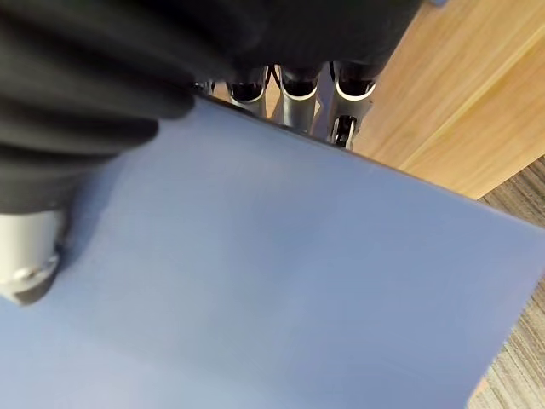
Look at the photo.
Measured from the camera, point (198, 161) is 75mm away.
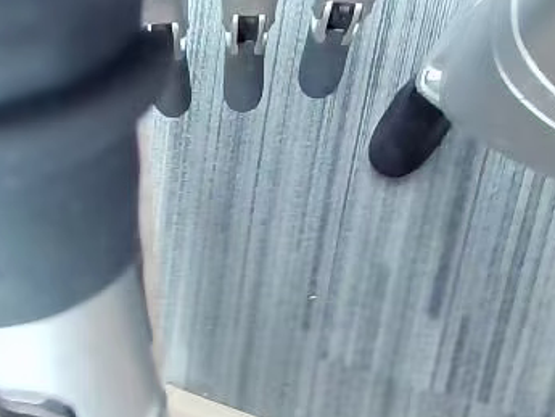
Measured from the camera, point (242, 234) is 653mm away.
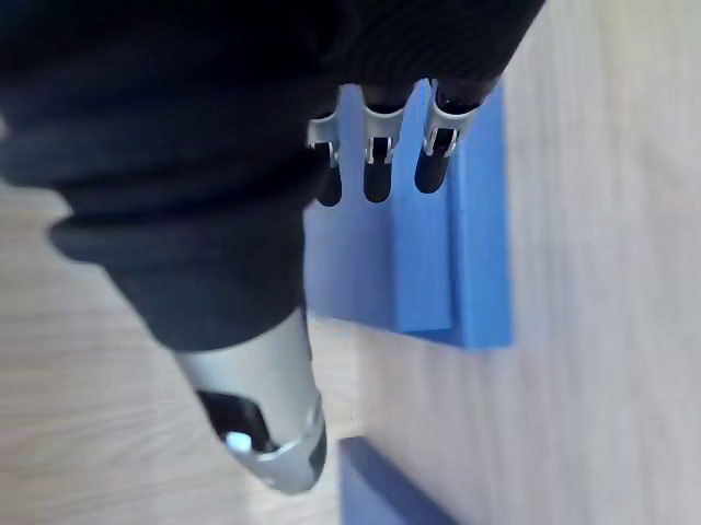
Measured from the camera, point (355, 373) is 417mm away.
